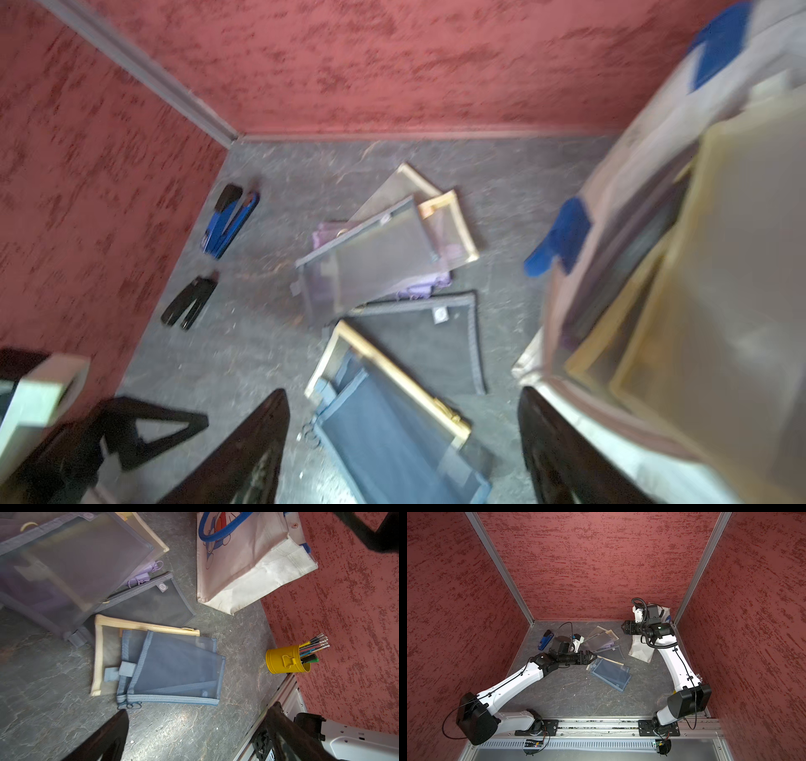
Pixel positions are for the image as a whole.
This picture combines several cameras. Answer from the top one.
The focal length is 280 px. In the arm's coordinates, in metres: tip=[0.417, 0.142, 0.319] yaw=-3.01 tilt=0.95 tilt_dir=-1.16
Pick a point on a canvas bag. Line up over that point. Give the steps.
Canvas bag: pixel (654, 130)
Spot straight below the gripper: (486, 395)
Gap right in the picture ≈ 0.146 m
Gap up in the picture ≈ 0.151 m
Picture right, in the arm's axes = (cos(yaw), sin(yaw)) = (cos(-3.01), sin(-3.01)) = (-0.991, -0.131)
Picture up, in the arm's axes = (-sin(yaw), cos(yaw)) = (0.131, -0.991)
Move = gap right × picture right + gap up × picture up = 0.146 × (-0.991, -0.131) + 0.151 × (0.131, -0.991) = (-0.125, -0.169) m
Target = tip + move = (0.417, 0.142) + (-0.125, -0.169) = (0.292, -0.027) m
Length of the move = √((-0.125)² + (-0.169)²) = 0.210 m
Lined up already (within 0.02 m)? 0.210 ≥ 0.02, so no
